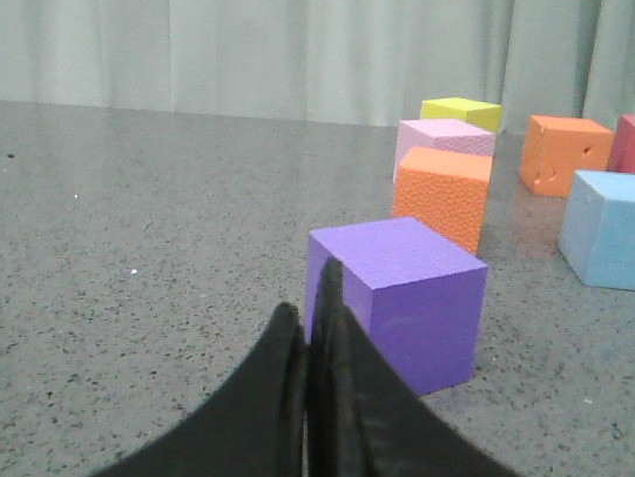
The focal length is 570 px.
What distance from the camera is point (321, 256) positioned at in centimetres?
26.3

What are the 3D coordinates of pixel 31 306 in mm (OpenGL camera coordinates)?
(-151, -35, -308)

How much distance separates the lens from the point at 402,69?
0.740m

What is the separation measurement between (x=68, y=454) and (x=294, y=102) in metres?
0.608

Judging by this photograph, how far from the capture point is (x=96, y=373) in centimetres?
26.2

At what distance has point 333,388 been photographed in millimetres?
89

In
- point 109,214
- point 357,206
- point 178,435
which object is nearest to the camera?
point 178,435

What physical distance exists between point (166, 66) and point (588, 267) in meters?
0.584

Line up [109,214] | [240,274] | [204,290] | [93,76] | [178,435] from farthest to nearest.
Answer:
1. [93,76]
2. [109,214]
3. [240,274]
4. [204,290]
5. [178,435]

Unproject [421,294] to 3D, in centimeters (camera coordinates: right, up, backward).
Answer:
(4.3, -2.3, -23.7)

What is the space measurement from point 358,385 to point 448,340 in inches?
7.06

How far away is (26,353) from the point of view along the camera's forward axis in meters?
0.272

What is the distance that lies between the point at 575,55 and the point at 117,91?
23.40 inches

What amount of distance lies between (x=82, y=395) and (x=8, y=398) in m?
0.029

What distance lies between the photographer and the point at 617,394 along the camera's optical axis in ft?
0.885

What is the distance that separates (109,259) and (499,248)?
0.266 m

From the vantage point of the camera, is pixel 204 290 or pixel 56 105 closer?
pixel 204 290

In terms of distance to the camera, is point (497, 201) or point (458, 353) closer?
point (458, 353)

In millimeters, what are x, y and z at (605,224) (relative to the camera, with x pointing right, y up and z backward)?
(175, 8, -352)

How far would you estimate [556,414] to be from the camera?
25.5 centimetres

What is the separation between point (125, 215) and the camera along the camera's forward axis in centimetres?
43.1

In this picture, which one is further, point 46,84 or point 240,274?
point 46,84

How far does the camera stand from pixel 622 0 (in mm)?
692
